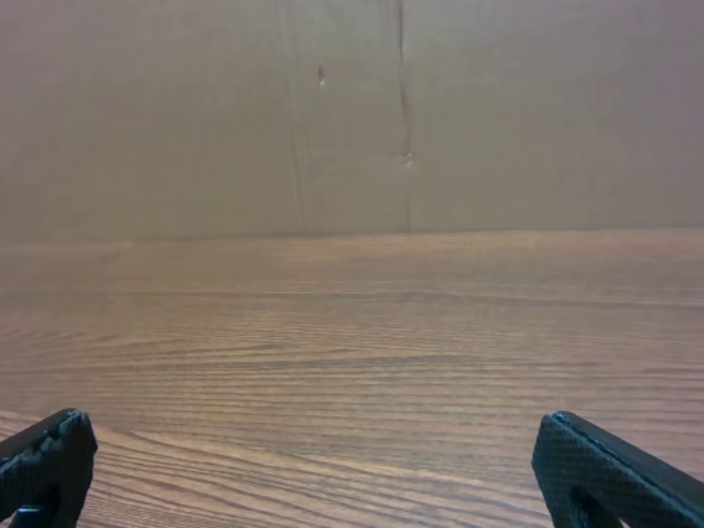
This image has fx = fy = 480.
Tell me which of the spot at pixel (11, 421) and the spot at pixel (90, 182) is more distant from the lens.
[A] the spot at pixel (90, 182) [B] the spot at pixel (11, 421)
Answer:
A
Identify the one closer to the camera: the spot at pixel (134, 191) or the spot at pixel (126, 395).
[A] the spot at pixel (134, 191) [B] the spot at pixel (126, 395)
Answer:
B
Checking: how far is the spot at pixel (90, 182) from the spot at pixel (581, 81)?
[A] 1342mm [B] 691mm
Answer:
B
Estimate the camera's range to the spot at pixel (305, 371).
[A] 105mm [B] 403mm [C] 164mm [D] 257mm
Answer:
B
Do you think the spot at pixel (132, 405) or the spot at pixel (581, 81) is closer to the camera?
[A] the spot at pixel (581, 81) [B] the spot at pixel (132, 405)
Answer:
B
